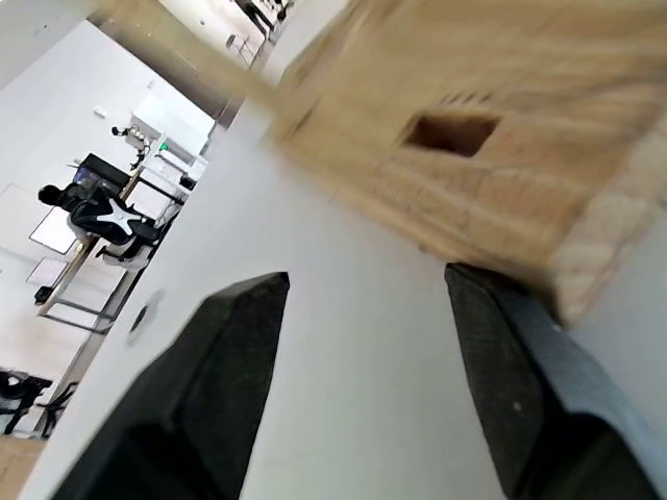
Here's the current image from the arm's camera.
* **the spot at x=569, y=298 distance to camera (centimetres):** 7.5
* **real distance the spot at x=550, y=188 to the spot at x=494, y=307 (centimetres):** 3.7
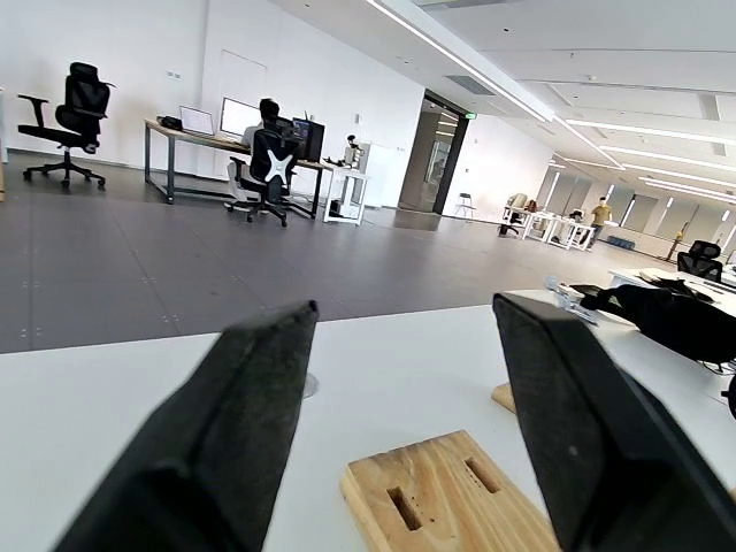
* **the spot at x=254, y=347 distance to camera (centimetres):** 6.5
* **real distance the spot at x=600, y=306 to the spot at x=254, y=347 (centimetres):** 109.9
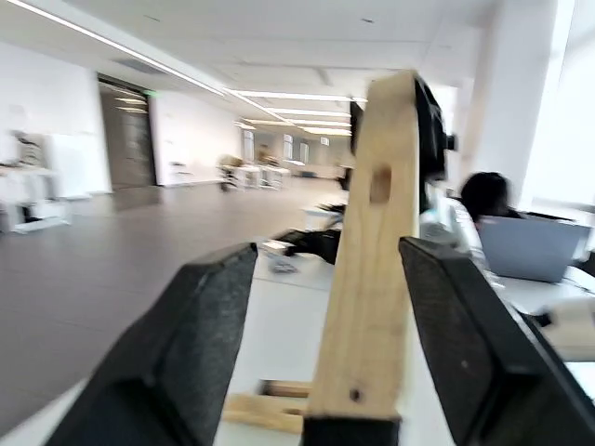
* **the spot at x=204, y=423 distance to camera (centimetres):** 6.5
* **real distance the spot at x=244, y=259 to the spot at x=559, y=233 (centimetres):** 114.2
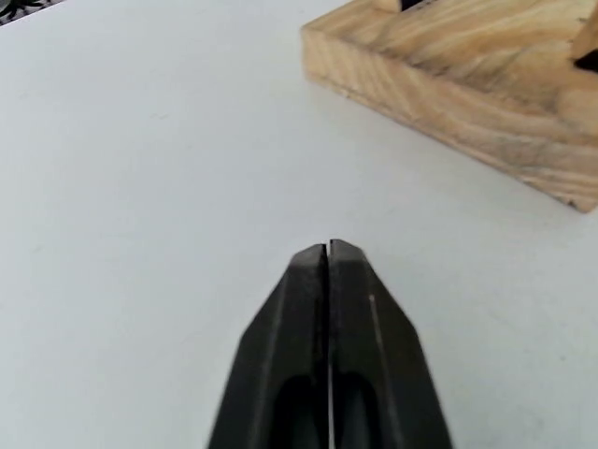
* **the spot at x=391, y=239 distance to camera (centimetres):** 10.8
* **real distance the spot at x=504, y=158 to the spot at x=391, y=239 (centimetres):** 6.0
